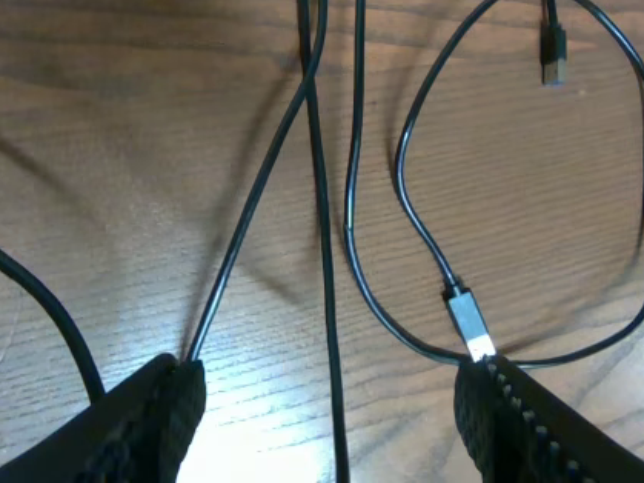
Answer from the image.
[request] How far away from the fingertips is the small plug near (x=552, y=34)?
A) 50in B) 23in C) 11in
[reply] C
